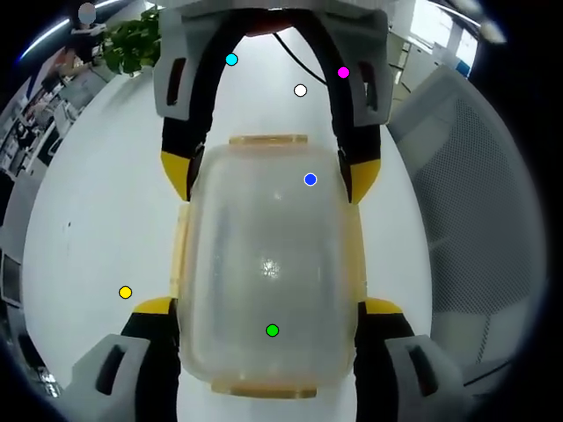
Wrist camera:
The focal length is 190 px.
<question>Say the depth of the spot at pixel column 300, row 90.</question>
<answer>28.3 cm</answer>
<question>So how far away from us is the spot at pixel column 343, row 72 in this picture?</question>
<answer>6.6 cm</answer>
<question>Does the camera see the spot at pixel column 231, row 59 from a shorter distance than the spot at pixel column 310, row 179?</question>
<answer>no</answer>
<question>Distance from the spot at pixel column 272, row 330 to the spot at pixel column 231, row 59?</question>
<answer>57.8 cm</answer>
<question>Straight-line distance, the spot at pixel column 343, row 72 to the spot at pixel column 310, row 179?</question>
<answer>10.4 cm</answer>
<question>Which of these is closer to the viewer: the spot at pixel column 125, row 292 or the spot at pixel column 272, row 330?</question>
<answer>the spot at pixel column 272, row 330</answer>
